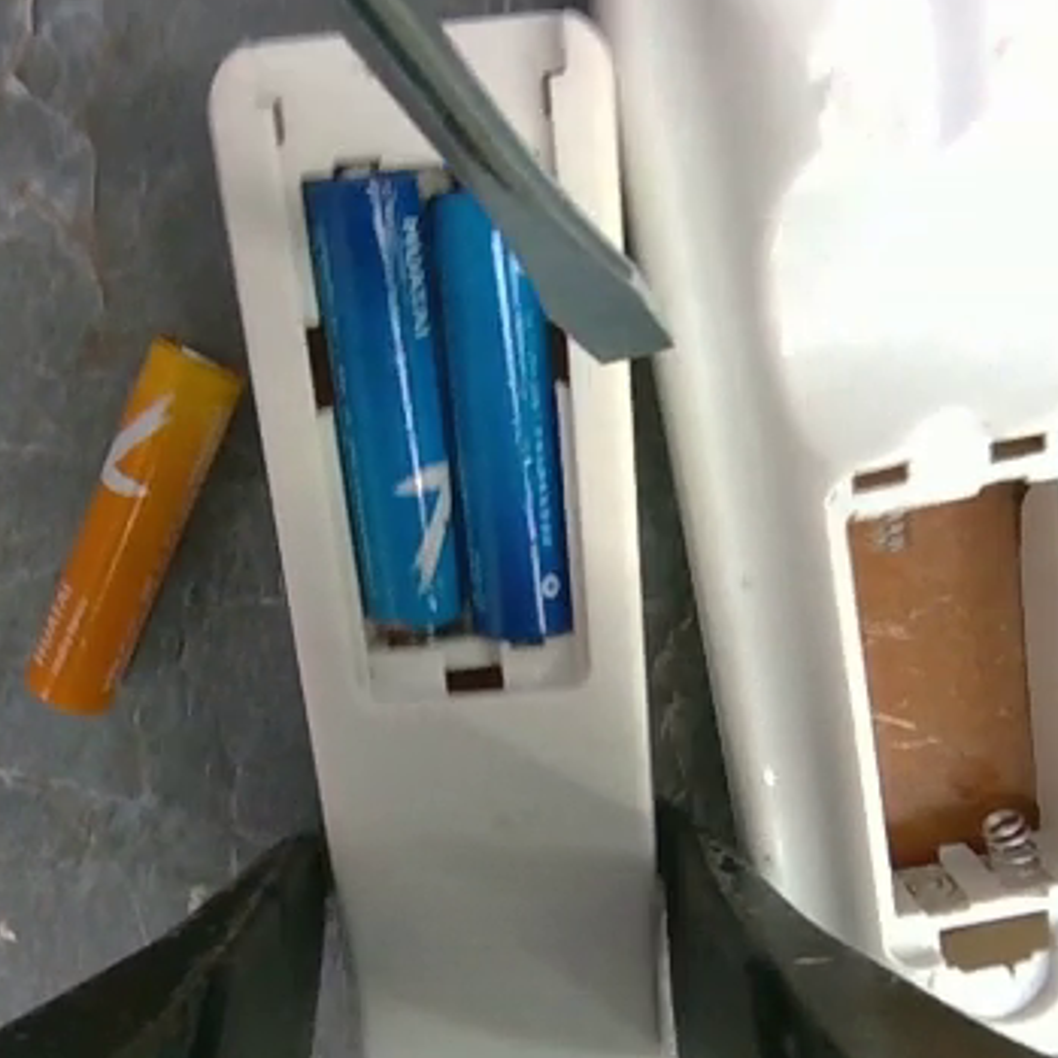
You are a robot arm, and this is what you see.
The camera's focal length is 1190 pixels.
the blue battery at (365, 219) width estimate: 1.0 cm
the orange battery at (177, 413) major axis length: 4.2 cm
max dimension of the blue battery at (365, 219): 4.2 cm
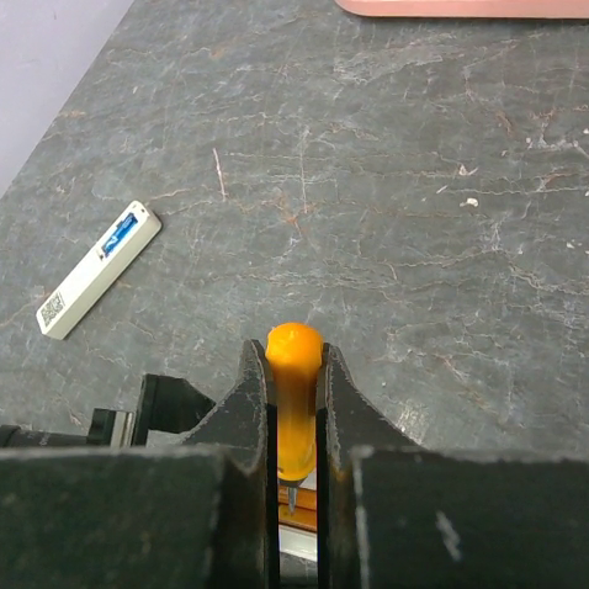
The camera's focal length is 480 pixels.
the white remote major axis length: 15.1 cm
